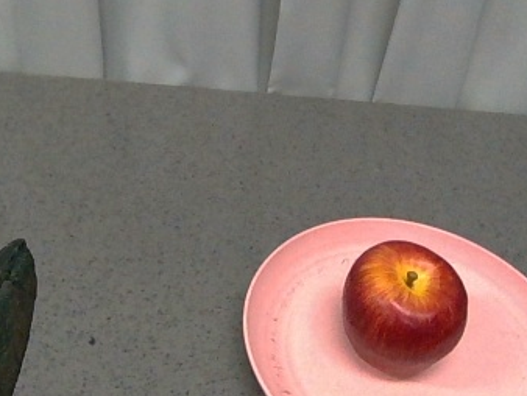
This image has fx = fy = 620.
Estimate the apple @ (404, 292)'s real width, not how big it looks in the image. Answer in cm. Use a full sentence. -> In reality, the apple @ (404, 292) is 8.0 centimetres wide.
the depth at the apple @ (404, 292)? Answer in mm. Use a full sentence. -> From the lens, the apple @ (404, 292) is about 385 millimetres away.
